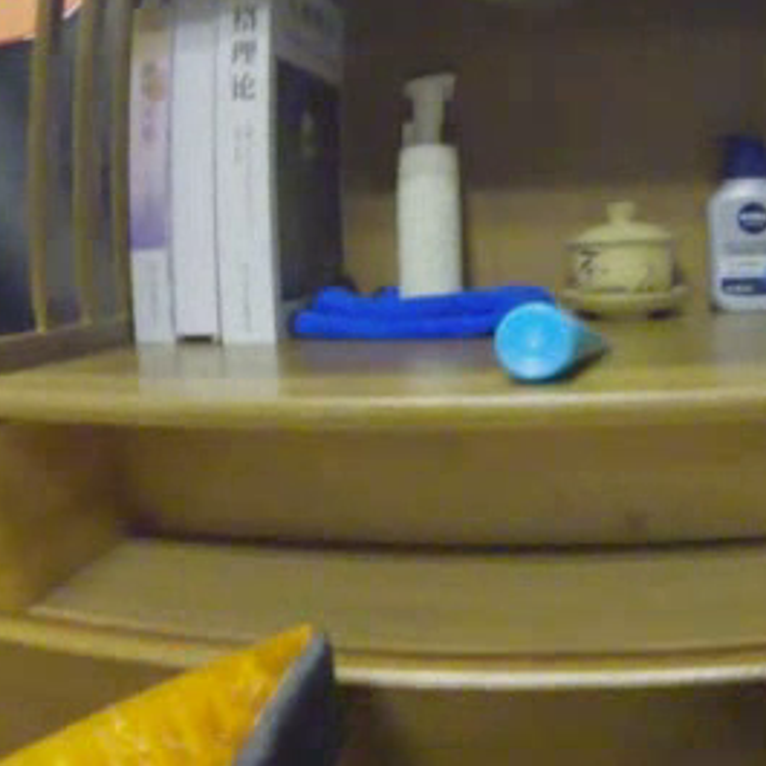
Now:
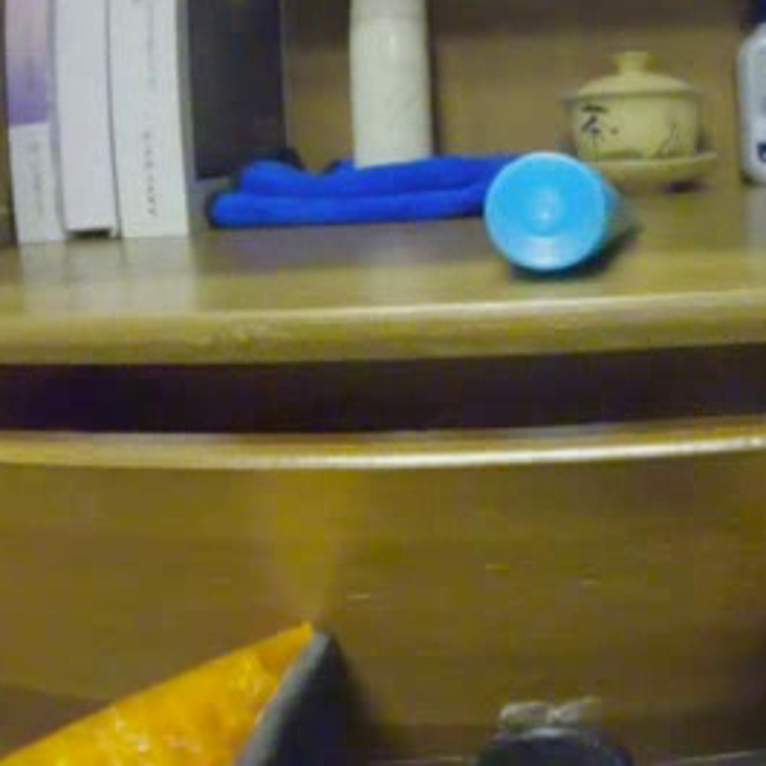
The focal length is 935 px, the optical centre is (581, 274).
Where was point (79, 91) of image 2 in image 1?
[190, 227]
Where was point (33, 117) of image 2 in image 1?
[152, 245]
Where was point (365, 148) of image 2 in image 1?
[408, 279]
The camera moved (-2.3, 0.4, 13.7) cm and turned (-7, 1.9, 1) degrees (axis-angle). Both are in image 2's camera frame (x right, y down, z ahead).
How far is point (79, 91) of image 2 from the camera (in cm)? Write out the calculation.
In image 1: (190, 227)
Lens distortion: too large to triangulate
Depth ≈ 38.1 cm
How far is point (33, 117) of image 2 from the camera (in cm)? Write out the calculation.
In image 1: (152, 245)
Lens distortion: too large to triangulate
Depth ≈ 38.4 cm
